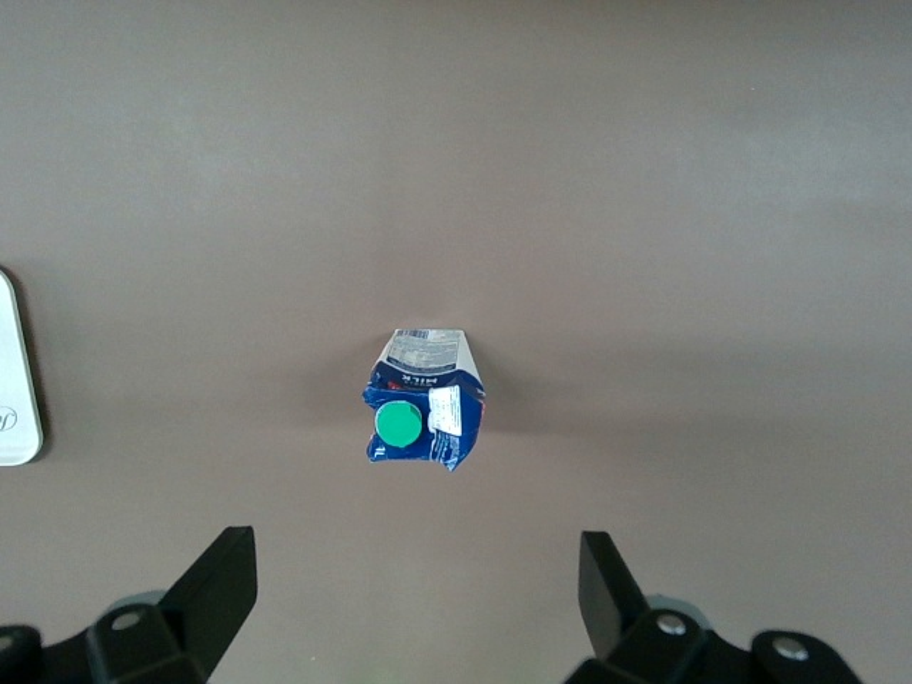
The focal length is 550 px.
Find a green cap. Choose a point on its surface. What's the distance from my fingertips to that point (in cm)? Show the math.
Where the fingertips would meet: at (423, 545), depth ≈ 16.4 cm
Green cap: at (401, 423), depth ≈ 38.7 cm
Ahead = object depth - fingertip depth = 38.7 - 16.4 = 22.3 cm
Right of the fingertips ≈ -3.0 cm
Down from the fingertips ≈ -0.4 cm
Total distance = √(ahead² + right² + down²) = √(22.3² + (-3.0)² + (-0.4)²) = 22.5 cm
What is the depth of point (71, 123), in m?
0.529
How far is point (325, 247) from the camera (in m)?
0.553
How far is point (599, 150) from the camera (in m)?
0.533
